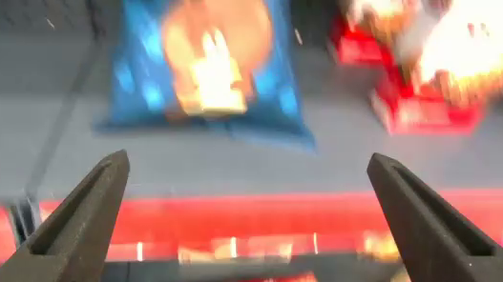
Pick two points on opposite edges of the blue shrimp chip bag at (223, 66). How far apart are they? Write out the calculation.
Real size ≈ 15.1 cm
Edge pixels: (115, 57), (293, 72)
Apparent size = √((293 - 115)² + (72 - 57)²) = 179 px
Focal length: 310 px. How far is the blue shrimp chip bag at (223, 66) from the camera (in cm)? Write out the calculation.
Depth = focal length × real size / apparent size = 310 × 15.1 / 179 = 26.2 cm
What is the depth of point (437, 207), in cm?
9.1
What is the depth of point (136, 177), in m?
0.253
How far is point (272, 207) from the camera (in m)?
0.253
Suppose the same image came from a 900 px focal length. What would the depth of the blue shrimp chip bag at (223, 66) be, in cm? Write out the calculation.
Depth = focal length × real size / apparent size = 900 × 15.1 / 179 = 75.9 cm
